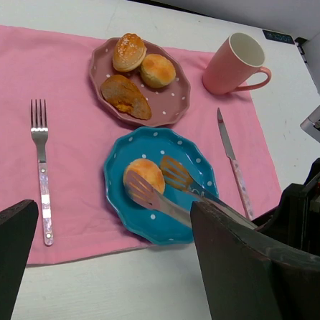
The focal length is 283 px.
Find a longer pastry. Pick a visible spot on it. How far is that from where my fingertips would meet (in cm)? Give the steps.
Where the fingertips would meet: at (112, 206), depth ≈ 14.9 cm
Longer pastry: at (126, 97), depth ≈ 47.2 cm
Forward = object depth − fingertip depth = 47.2 − 14.9 = 32.3 cm
Right of the fingertips ≈ 1.1 cm
Down from the fingertips ≈ -14.7 cm
Straight-line distance = √(forward² + right² + down²) = √(32.3² + 1.1² + (-14.7)²) = 35.5 cm
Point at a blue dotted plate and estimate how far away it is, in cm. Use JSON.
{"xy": [146, 143], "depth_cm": 47.4}
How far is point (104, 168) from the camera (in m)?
0.417
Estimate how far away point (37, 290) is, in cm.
35.1
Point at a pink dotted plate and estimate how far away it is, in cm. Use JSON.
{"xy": [175, 100], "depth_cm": 53.2}
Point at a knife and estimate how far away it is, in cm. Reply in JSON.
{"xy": [234, 168], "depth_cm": 52.4}
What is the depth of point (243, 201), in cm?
50.3
